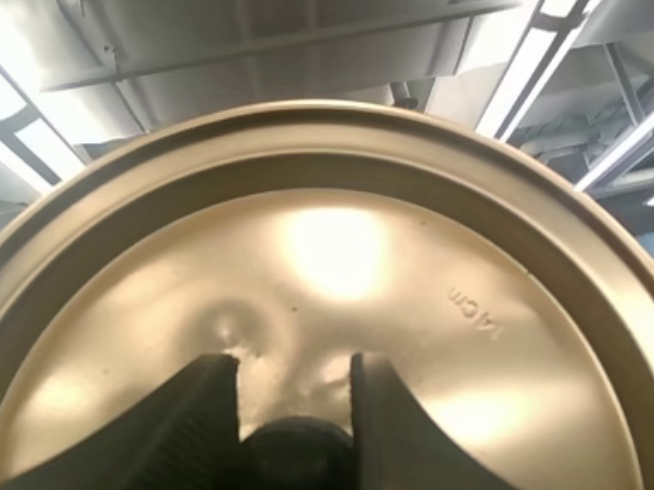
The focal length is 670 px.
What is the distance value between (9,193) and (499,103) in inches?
93.39

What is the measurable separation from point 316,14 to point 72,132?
1.108m

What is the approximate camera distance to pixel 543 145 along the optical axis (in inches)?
198.79

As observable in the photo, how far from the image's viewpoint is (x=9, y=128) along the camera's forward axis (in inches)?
86.65

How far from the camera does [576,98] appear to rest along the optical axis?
4.660m

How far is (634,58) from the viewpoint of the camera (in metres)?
4.486

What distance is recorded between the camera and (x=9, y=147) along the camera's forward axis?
2.296 m

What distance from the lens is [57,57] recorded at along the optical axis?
2.159 meters

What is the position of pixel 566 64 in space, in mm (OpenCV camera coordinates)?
(1682, -1275, 4525)

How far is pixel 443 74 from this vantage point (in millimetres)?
2873

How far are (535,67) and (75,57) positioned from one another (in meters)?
1.685

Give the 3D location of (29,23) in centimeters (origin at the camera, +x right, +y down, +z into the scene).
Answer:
(-88.1, -66.1, 198.8)

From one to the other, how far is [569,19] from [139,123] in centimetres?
170.7

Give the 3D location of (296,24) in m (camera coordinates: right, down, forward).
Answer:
(-0.104, -0.761, 2.270)

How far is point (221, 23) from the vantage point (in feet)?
7.159

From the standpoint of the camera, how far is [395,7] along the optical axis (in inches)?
89.91
